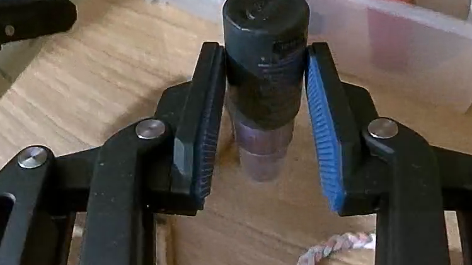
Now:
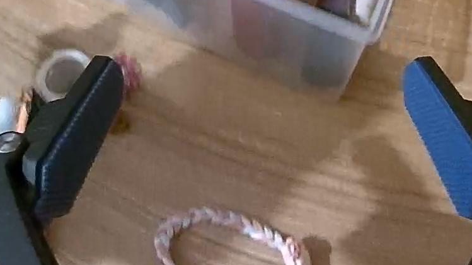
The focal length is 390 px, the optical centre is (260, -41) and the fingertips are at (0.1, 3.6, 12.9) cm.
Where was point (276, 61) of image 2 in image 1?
[405, 73]
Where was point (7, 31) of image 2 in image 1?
[113, 68]
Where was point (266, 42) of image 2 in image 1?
[394, 54]
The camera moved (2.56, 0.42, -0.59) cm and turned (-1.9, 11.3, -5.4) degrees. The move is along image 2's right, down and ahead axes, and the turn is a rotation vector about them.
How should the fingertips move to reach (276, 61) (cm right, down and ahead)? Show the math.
Same point in image 1: (405, 73)
Lens distortion: too large to triangulate
Depth by eye: about 21.1 cm
Right of the camera = (x - centre x) * depth / focal length = (276 - 260) * 21.1 / 390 = 0.9 cm
Down from the camera = (y - centre y) * depth / focal length = (61 - (-41)) * 21.1 / 390 = 5.5 cm
From the fingertips = (right, down, depth) - fingertips = (0.9, 5.5, 21.1) - (0.1, 3.6, 12.9) = (0.8, 1.9, 8.2) cm
Would closing now pinch that exact spot? no
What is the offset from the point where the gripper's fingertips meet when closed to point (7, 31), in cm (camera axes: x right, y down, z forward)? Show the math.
Same point in image 1: (113, 68)
Lens distortion: too large to triangulate
Depth by eye: about 24.2 cm
Right of the camera: about -18.8 cm
Down from the camera: about 5.3 cm
From the fingertips = (right, down, depth) - fingertips = (-18.8, 5.3, 24.2) - (0.1, 3.6, 12.9) = (-18.9, 1.7, 11.3) cm
Would closing now pinch that exact spot? no
